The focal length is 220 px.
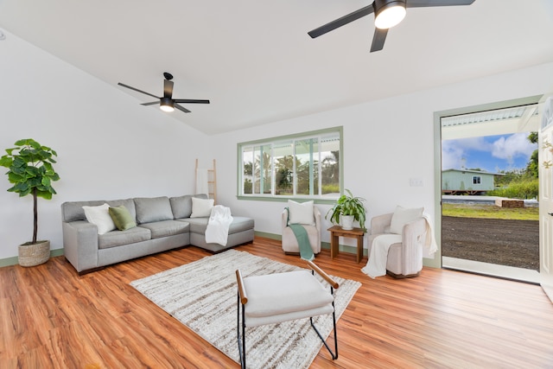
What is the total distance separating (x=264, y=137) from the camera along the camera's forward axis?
501 centimetres

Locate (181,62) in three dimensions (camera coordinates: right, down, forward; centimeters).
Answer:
(-143, -183, 330)

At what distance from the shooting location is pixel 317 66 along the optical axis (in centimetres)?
294

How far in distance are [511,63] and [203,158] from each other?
591cm

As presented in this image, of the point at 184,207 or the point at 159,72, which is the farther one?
the point at 184,207

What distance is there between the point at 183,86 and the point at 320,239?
3602 mm

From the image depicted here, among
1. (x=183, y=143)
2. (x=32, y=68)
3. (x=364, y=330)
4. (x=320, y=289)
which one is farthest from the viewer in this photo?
(x=183, y=143)

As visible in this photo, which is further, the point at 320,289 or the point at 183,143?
the point at 183,143

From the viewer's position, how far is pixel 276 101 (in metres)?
3.96

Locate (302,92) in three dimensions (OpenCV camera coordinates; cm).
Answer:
(43, -150, 360)

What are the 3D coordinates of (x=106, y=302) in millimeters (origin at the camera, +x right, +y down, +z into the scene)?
(-1778, 1230, 2303)

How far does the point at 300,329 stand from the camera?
73.4 inches

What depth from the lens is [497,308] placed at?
7.02ft

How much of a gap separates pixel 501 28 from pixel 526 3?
8.8 inches

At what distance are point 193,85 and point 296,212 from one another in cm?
286

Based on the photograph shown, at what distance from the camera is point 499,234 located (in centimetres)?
494

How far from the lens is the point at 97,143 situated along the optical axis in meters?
4.21

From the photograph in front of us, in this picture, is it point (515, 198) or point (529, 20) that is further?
point (515, 198)

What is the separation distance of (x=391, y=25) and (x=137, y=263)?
4.28 metres

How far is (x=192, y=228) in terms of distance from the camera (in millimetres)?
4223

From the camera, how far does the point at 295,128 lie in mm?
4535

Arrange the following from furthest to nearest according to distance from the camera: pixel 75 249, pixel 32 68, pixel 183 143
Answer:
pixel 183 143
pixel 32 68
pixel 75 249

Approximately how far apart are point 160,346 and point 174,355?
175mm
